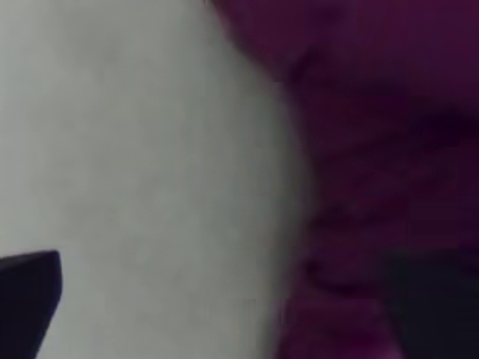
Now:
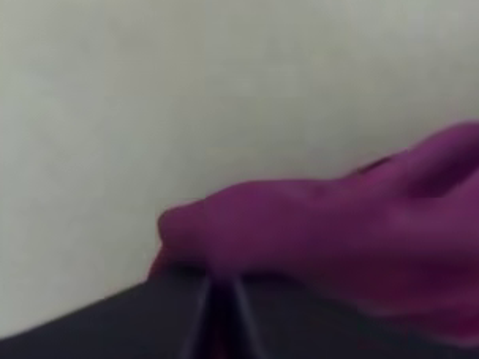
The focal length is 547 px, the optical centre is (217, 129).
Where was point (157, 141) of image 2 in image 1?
out of view
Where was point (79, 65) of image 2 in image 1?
out of view
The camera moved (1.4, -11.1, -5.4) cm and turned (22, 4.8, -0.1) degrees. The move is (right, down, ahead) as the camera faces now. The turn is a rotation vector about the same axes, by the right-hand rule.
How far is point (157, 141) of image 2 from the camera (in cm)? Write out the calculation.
Same point in image 1: out of view, so can't triangulate
Depth ~ 32.1 cm
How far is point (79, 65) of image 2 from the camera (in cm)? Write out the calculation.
Same point in image 1: out of view, so can't triangulate
Depth ~ 32.3 cm
